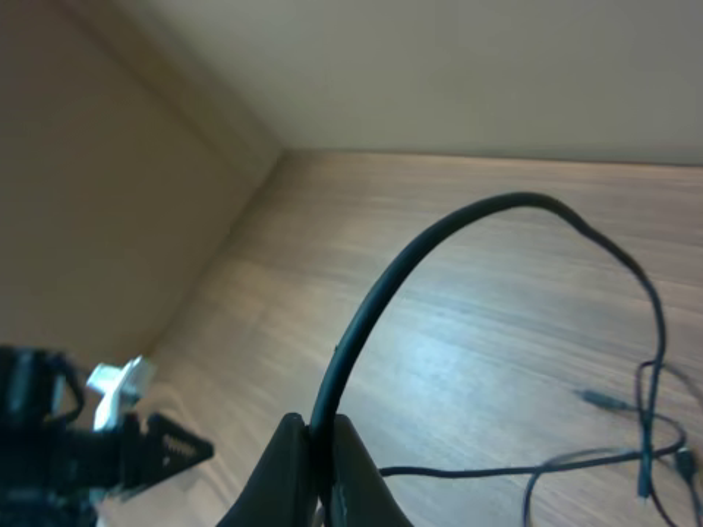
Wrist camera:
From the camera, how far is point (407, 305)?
I'd estimate 65 cm.
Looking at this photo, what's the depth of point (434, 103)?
I'd estimate 67 cm.
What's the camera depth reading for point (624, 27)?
Approximately 44 cm.
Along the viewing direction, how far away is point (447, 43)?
Close to 56 cm.
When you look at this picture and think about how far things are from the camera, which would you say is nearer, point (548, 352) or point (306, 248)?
Should be point (548, 352).
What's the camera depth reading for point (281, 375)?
About 71 cm.
